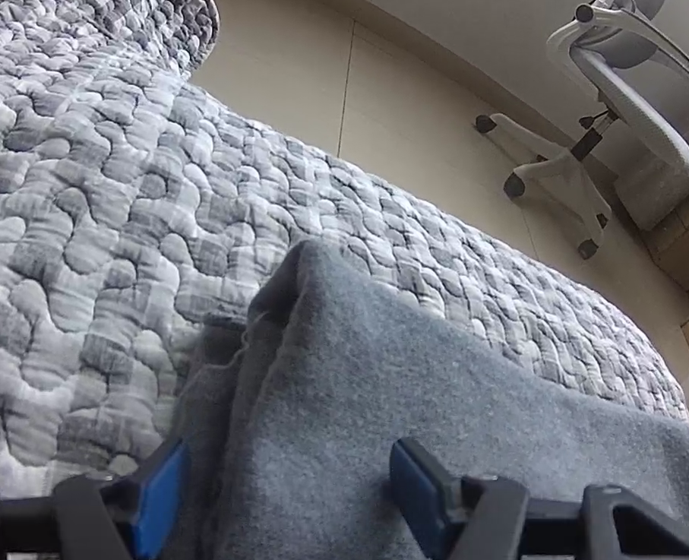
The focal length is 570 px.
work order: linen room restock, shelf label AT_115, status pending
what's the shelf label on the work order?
it's AT_115

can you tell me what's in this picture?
a gripper is positioned over a grey piece of fabric on a grey and white quilted bed cover, with a white wheeled chair on the tiled floor behind.

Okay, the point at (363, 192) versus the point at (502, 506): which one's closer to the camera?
The point at (502, 506)

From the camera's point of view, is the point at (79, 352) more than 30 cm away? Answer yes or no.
No

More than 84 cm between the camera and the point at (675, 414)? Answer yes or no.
No

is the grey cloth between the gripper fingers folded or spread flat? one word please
folded

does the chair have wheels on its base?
yes, the chair's base has dark caster wheels.

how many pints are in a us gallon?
there are 8 pints in a us gallon.

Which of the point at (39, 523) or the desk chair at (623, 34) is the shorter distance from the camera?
The point at (39, 523)

